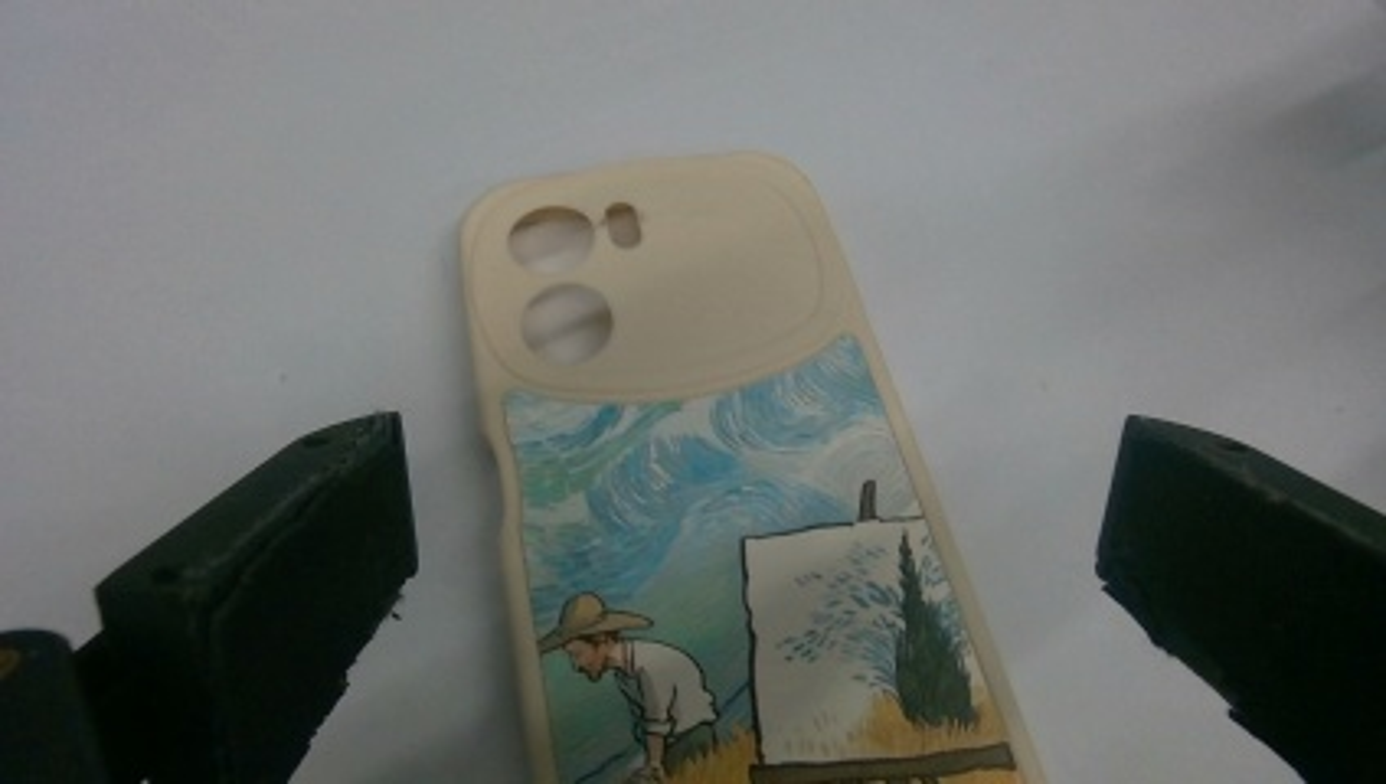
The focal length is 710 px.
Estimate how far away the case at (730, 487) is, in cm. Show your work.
True span ≈ 7.9 cm
Opposite edges: (506, 519), (920, 461)
Span in the image = √((920 - 506)² + (519 - 461)²) = 418 px
Depth = focal length · true span / span in the image = 710 · 7.9 / 418 = 13.4 cm
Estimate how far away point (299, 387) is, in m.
0.146
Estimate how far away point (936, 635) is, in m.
0.123
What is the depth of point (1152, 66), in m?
0.211
